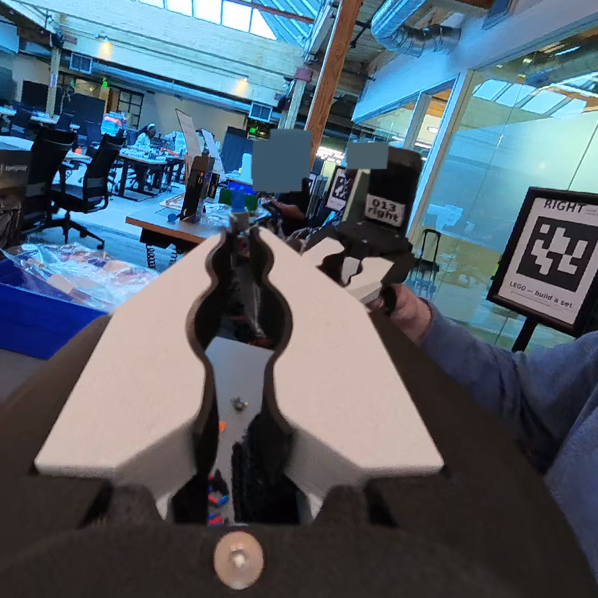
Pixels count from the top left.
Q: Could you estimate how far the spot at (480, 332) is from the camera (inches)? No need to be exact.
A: Roughly 175 inches
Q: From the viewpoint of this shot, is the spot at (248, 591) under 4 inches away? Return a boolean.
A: True
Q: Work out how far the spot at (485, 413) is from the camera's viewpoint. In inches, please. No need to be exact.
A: Roughly 3 inches
